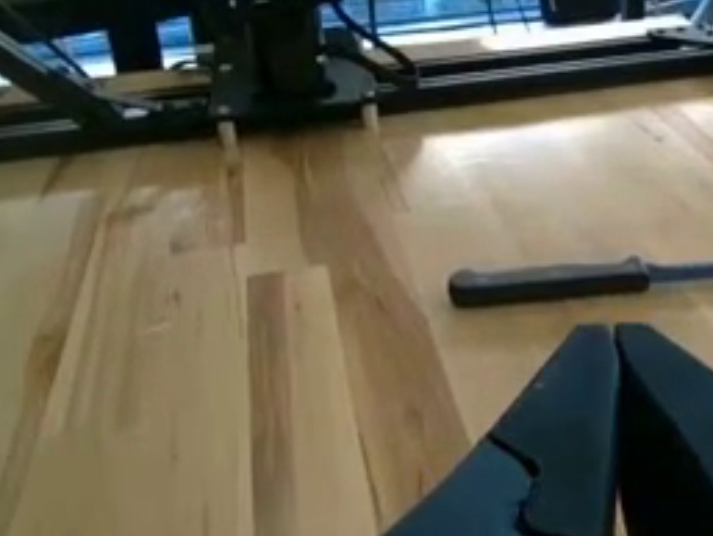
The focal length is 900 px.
(1) Tell me the distance from the camera to the spot at pixel (192, 476). [inches] Return JSON.
Solution: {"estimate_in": 15.3}
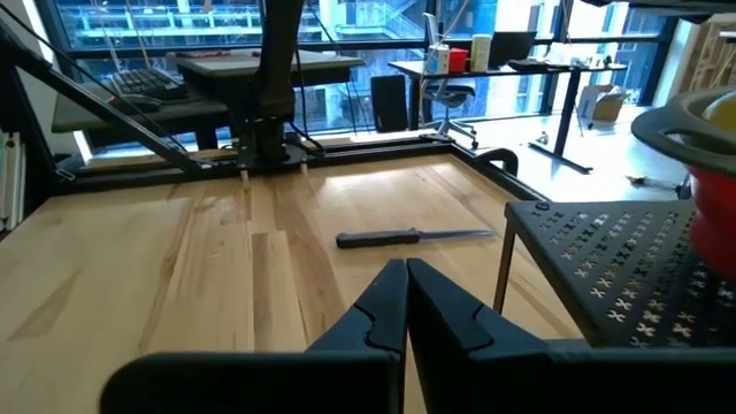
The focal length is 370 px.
(2) Tell me the distance from the camera to the spot at pixel (504, 169). [inches] Return JSON.
Solution: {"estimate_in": 27.4}
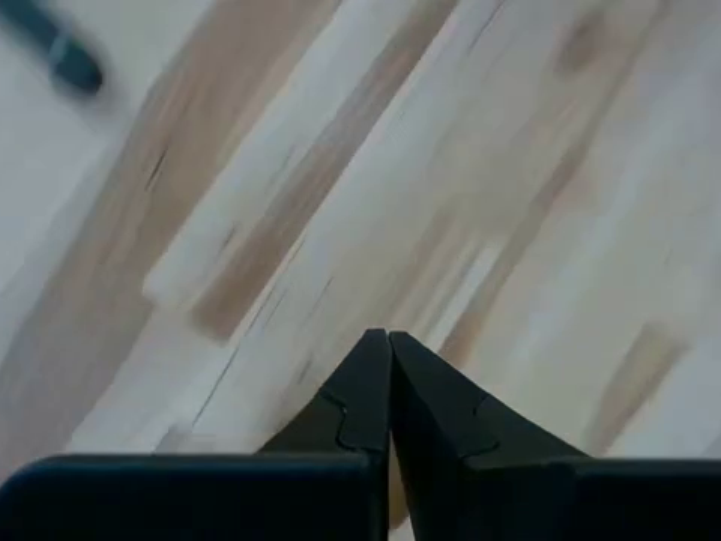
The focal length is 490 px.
(3) Tell me the distance from the camera to the spot at pixel (165, 190). [inches] Return JSON.
Solution: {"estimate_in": 8.1}
